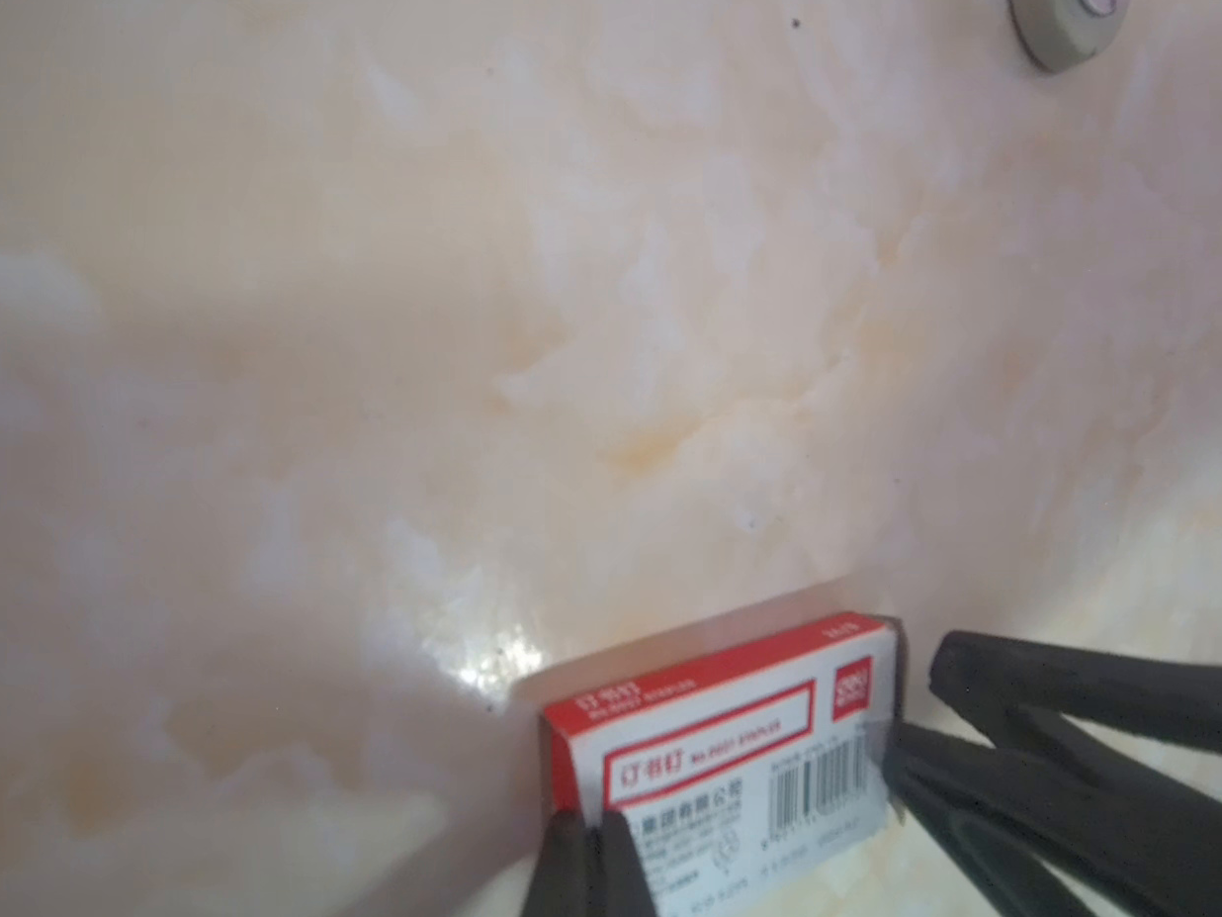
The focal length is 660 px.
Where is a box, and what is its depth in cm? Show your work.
Position in the image: (723, 753)
Endpoints: (706, 657), (776, 883)
Size in the image = √((776 - 706)² + (883 - 657)²) = 237 px
Real size ≈ 4.1 cm
Distance = focal length × real size / size in the image = 660 × 4.1 / 237 = 11.4 cm
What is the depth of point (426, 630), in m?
0.089
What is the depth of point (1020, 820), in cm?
10.2
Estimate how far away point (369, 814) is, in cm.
8.7
